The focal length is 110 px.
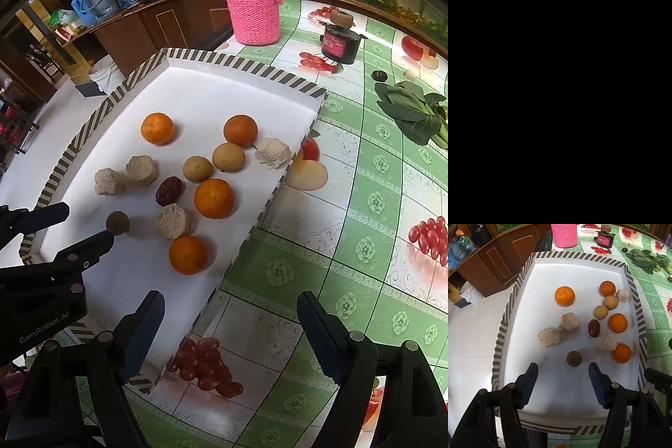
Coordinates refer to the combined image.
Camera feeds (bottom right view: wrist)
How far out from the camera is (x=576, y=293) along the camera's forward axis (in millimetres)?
187

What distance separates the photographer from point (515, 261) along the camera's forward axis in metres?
0.955

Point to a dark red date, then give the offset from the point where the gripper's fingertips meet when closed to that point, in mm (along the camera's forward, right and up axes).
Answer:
(593,328), offset (23, 47, 48)

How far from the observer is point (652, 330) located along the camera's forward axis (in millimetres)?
160

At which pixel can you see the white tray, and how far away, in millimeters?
(551, 269), 209 millimeters

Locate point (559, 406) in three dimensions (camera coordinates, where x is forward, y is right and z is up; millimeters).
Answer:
(139, -2, -109)

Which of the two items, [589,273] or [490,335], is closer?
[589,273]

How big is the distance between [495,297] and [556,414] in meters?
1.521

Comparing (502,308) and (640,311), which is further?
(502,308)

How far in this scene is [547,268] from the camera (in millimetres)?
210

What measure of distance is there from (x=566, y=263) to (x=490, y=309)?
1.329 meters

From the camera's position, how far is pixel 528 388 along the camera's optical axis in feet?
0.262

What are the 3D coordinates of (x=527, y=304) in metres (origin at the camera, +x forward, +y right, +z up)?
(0.185, -0.061, 0.059)

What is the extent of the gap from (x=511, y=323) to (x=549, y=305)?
0.073 metres

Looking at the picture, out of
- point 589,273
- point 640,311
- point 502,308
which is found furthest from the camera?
point 502,308

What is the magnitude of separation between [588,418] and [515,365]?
0.487ft

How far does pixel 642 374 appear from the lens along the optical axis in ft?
0.382

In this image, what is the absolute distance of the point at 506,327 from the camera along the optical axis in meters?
0.152

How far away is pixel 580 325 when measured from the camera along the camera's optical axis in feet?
0.559
